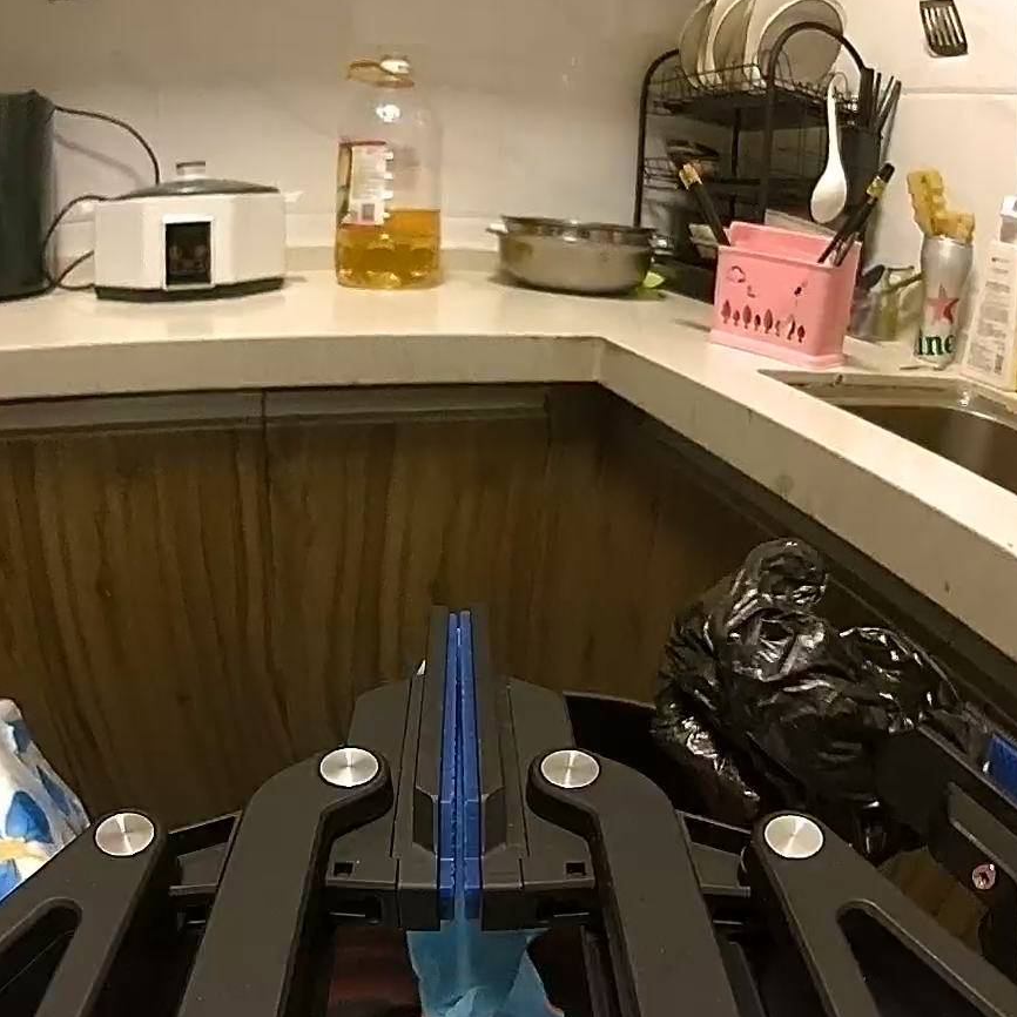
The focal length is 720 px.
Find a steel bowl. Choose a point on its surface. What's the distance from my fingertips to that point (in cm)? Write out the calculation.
Where the fingertips would meet: at (459, 638), depth ~ 13.1 cm
Steel bowl: at (576, 253), depth ~ 102.2 cm
Forward = object depth - fingertip depth = 102.2 - 13.1 = 89.1 cm
Right of the fingertips ~ 17.1 cm
Down from the fingertips ~ -32.9 cm
Total distance = sqrt(forward**2 + right**2 + down**2) = sqrt(89.1**2 + 17.1**2 + (-32.9)**2) = 96.5 cm
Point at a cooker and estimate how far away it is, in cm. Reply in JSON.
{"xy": [188, 235], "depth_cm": 79.5}
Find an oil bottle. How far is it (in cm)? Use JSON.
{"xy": [388, 176], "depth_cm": 92.8}
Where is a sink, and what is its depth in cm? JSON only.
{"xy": [1010, 446], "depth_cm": 62.7}
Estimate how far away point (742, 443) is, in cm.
48.4
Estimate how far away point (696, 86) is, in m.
1.034
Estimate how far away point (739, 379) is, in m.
0.568
